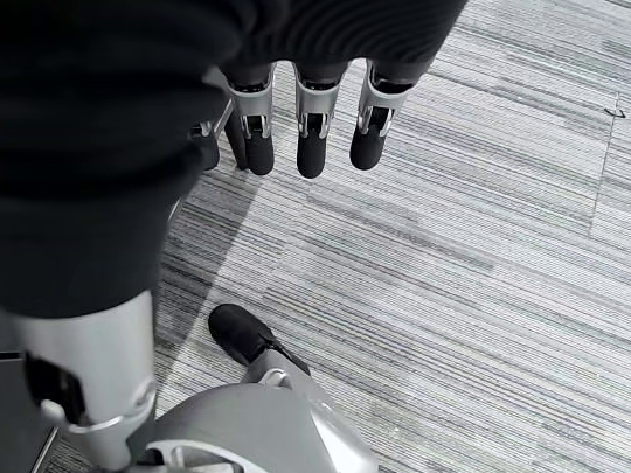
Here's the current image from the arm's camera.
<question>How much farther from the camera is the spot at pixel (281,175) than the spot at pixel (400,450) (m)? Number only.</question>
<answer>0.125</answer>
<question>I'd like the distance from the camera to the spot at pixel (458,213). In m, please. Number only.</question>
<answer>0.618</answer>
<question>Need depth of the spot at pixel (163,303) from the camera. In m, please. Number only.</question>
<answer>0.561</answer>
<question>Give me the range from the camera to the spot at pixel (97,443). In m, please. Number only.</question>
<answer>0.078</answer>
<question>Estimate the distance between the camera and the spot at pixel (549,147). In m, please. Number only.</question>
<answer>0.659</answer>
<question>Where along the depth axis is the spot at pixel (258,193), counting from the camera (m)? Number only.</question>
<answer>0.626</answer>
